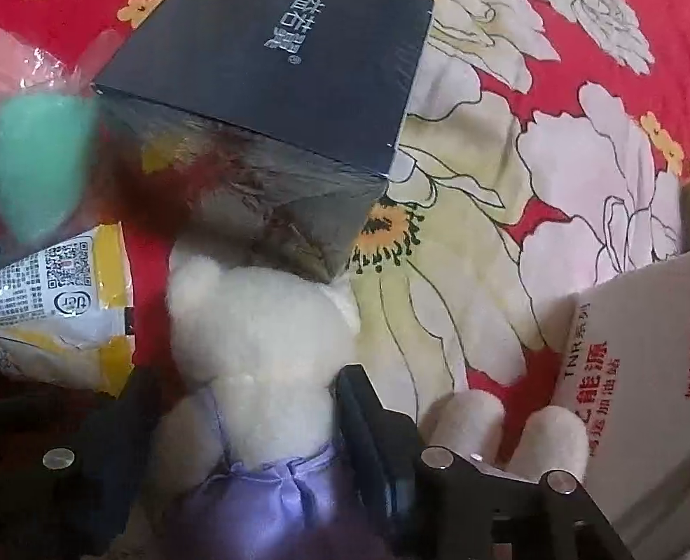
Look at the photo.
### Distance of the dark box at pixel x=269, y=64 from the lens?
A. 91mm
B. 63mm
A

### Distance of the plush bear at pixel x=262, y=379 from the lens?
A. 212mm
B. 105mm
B

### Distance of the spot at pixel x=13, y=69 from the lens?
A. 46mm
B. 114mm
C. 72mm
B

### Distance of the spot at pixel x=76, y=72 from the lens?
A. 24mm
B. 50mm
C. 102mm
C

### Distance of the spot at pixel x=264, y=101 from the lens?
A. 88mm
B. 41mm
A

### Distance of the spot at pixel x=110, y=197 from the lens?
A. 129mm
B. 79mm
A

